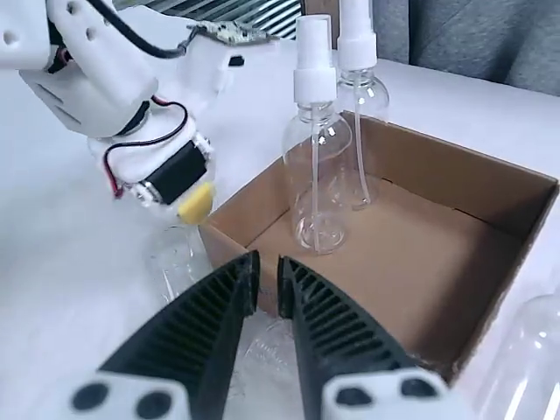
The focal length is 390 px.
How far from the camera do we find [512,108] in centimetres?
41.6

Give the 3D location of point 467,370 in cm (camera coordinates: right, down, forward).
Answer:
(10.2, 9.1, 22.4)

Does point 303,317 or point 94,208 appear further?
point 94,208

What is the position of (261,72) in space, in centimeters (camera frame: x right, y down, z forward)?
(-3.6, -18.5, 52.9)

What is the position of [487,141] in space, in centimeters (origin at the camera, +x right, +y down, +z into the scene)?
(19.1, -6.6, 37.9)

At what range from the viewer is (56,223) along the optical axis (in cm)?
34.0

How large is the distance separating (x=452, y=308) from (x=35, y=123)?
48.7 centimetres

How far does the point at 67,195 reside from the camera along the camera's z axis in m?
0.366

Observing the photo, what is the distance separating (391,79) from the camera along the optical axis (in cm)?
48.4

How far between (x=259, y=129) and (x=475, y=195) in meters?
0.233

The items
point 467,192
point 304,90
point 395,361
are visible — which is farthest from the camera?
point 467,192

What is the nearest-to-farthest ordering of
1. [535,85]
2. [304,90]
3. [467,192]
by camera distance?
[304,90]
[467,192]
[535,85]

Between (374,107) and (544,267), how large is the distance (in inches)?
6.28

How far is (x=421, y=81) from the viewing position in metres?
0.471

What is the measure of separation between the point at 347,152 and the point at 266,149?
0.510ft

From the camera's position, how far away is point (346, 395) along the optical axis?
7.4cm

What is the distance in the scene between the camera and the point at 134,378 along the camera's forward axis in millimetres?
77

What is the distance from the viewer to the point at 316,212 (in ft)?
0.905

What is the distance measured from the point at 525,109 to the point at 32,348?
1.579 ft

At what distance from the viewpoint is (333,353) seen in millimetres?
89

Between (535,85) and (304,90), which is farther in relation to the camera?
(535,85)

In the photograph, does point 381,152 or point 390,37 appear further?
point 390,37

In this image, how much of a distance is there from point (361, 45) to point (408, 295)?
0.160m
